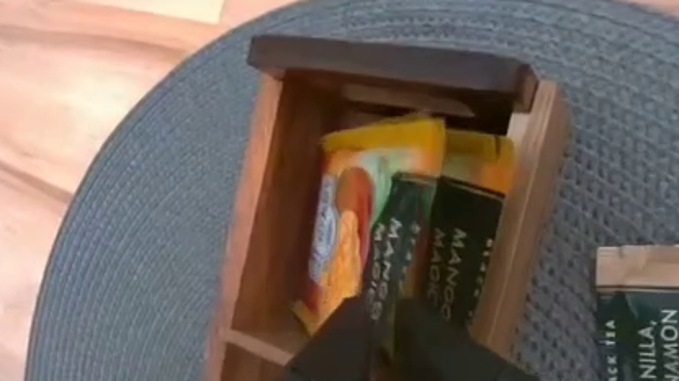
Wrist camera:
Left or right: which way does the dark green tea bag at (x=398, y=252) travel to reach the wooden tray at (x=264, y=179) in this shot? Left
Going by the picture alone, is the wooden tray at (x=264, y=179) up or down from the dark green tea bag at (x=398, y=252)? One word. Up
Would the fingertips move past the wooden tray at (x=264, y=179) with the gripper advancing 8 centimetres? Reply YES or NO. YES
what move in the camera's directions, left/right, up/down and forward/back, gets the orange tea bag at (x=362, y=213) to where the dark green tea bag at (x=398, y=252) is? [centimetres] 0.7 centimetres right; 0.9 centimetres down; 1.3 centimetres back
